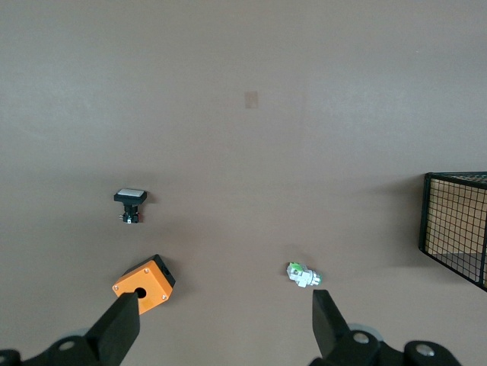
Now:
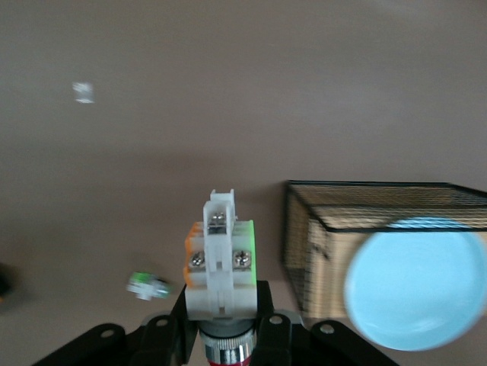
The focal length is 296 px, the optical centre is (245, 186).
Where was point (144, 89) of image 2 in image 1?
[305, 95]
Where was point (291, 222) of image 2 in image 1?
[438, 210]
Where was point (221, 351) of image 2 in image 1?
out of view
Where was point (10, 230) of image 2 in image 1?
[176, 227]
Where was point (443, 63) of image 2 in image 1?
out of view
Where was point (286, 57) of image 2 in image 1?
[431, 62]
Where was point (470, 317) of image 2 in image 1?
out of view
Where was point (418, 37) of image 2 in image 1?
out of view
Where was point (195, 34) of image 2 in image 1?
[352, 45]
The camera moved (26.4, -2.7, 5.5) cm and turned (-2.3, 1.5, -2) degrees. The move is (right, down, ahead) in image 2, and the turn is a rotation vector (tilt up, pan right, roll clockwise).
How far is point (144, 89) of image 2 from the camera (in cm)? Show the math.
Match in image 1: (305, 95)
Lens distortion: small
With the camera's turn undone = (305, 95) rotated by (2.3, -1.5, 2) degrees = (301, 84)
Disparity in x = 301 − 144 = 157 px
Pixels from centre = 301 − 245 = 56 px
Depth = (focal length × move right − pixels from centre × move ahead) / disparity = (296 × 26.4 − 56 × 5.5) / 157 = (7814.4 − 308) / 157 = 7506.4 / 157 = 47.8 cm
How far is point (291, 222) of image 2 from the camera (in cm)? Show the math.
Match in image 1: (438, 210)
Lens distortion: small
With the camera's turn undone = (438, 210) rotated by (2.3, -1.5, 2) degrees = (426, 204)
Disparity in x = 426 − 291 = 135 px
Pixels from centre = 426 − 245 = 181 px
Depth = (focal length × move right − pixels from centre × move ahead) / disparity = (296 × 26.4 − 181 × 5.5) / 135 = (7814.4 − 995.5) / 135 = 6818.9 / 135 = 50.5 cm
